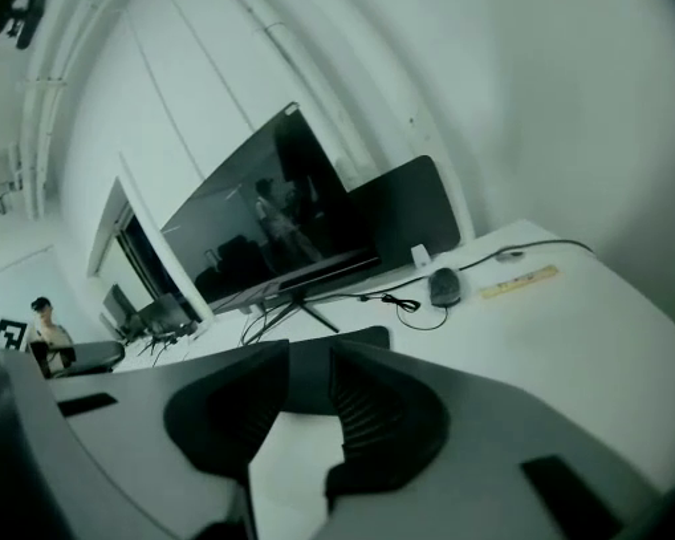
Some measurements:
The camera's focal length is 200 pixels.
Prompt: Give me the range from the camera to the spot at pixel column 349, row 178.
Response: approximately 478 millimetres

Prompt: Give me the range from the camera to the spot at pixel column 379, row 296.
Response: approximately 509 millimetres

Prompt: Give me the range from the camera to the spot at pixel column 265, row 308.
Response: approximately 713 millimetres

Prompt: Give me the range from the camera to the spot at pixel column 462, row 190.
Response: approximately 460 millimetres

